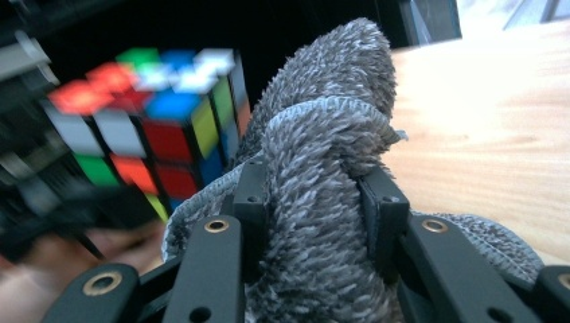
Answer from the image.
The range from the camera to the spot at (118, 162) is 11.0 cm.
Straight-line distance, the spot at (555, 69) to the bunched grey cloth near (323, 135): 35.9 cm.
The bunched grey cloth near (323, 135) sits 8.0 cm from the camera.
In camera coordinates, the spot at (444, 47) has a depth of 46.1 cm.
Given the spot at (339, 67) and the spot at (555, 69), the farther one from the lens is the spot at (555, 69).
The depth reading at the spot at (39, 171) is 16.0 cm.
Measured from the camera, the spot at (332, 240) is 7.6 cm away.
